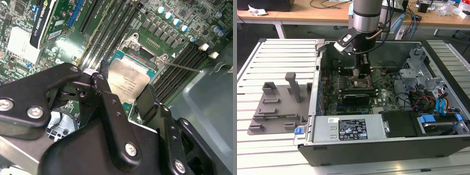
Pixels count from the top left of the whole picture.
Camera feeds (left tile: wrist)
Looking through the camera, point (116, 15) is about 19.5 cm away.
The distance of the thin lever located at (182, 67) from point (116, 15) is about 11.4 cm.
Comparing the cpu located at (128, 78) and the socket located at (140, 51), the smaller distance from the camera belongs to the cpu.
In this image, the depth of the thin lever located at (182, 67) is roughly 19.4 cm.
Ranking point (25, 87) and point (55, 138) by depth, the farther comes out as point (55, 138).
